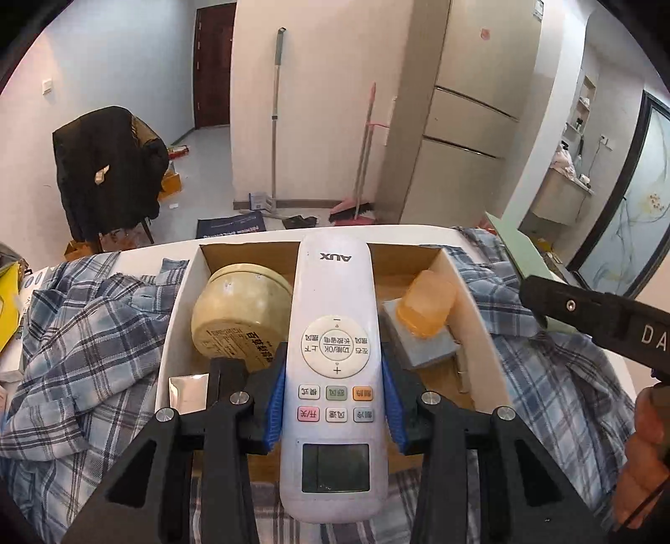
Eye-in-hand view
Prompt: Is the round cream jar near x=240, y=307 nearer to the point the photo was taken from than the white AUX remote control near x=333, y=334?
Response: no

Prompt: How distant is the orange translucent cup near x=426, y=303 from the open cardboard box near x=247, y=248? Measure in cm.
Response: 15.8

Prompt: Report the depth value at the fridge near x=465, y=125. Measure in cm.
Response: 89.5

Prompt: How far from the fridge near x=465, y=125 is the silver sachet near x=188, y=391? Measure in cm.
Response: 128.6

